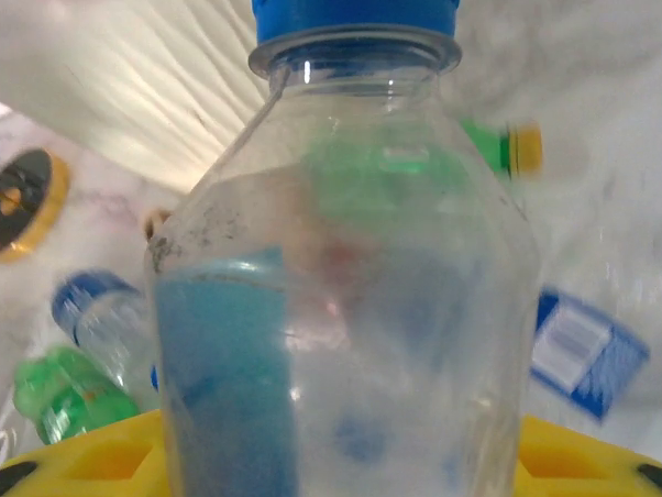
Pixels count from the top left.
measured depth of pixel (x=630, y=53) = 11.6 inches
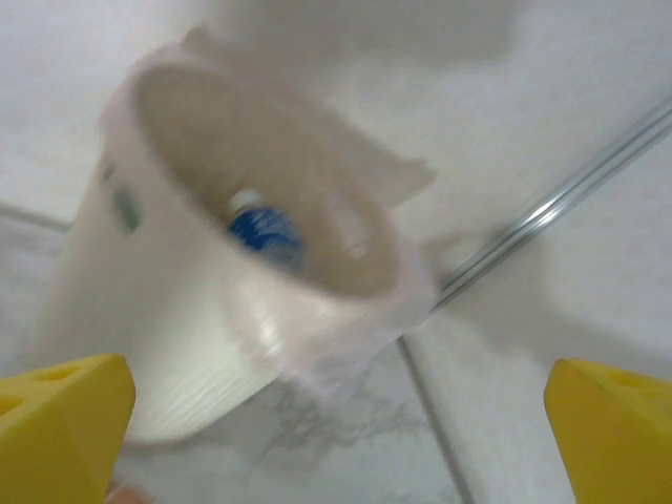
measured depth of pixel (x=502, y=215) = 29.9 inches
